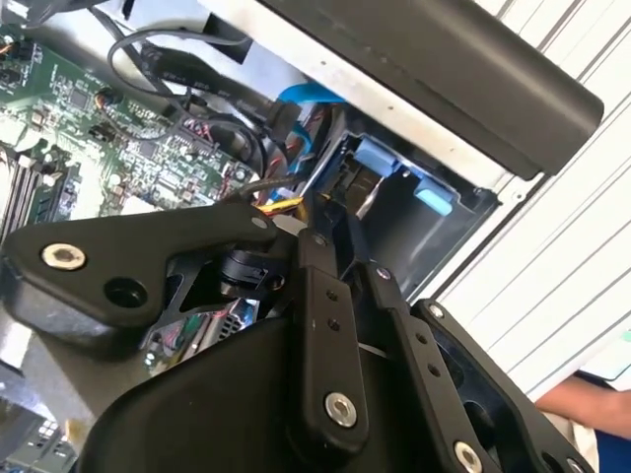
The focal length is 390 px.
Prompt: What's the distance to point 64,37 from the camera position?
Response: Around 28.1 centimeters.

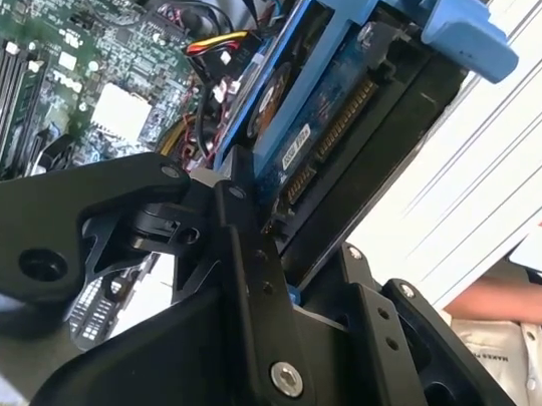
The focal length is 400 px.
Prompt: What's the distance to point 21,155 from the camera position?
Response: Around 37.9 centimeters.

